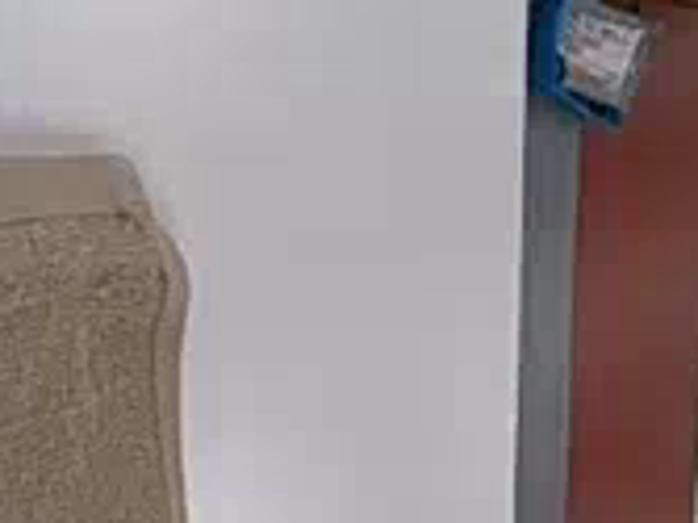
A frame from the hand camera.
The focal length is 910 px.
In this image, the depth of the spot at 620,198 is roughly 229 centimeters.
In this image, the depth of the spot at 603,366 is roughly 230 centimeters.
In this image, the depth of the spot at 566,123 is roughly 205 centimeters.
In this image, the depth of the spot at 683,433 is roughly 275 centimeters.
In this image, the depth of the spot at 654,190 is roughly 244 centimeters.
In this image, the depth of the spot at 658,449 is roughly 261 centimeters.
